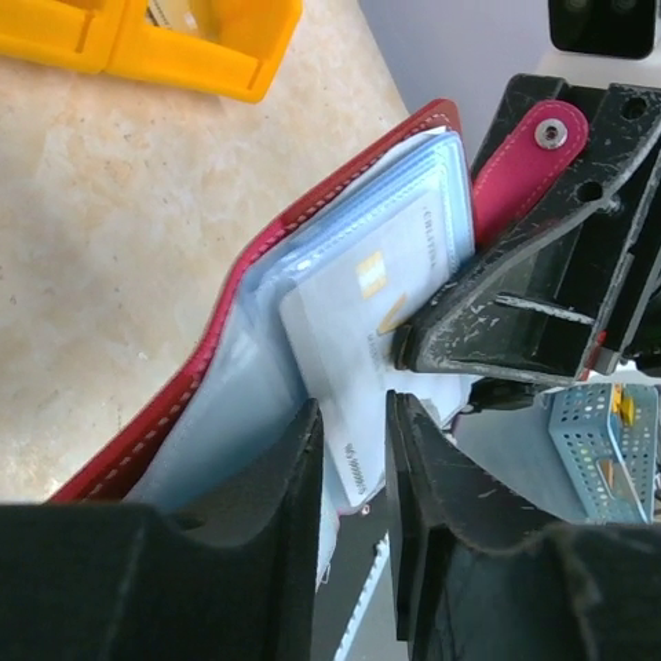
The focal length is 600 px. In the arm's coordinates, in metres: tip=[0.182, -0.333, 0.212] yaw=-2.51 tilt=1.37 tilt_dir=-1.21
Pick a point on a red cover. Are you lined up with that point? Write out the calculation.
Red cover: pixel (106, 478)
Going straight down, the gripper lands at: (339, 412)
Offset right in the image ≈ -0.062 m
Offset up in the image ≈ -0.023 m
Image right, in the arm's axes = (cos(yaw), sin(yaw)) = (cos(-2.51), sin(-2.51)) = (-0.807, -0.590)
Image up, in the arm's axes = (-sin(yaw), cos(yaw)) = (0.590, -0.807)
Move = offset right * image right + offset up * image up = -0.062 * (-0.807, -0.590) + (-0.023) * (0.590, -0.807) = (0.036, 0.055) m
Goal = tip + move = (0.182, -0.333) + (0.036, 0.055) = (0.218, -0.278) m
Distance to move = sqrt(0.036^2 + 0.055^2) = 0.066 m
Lined up (within 0.02 m)? 0.066 >= 0.02, so no
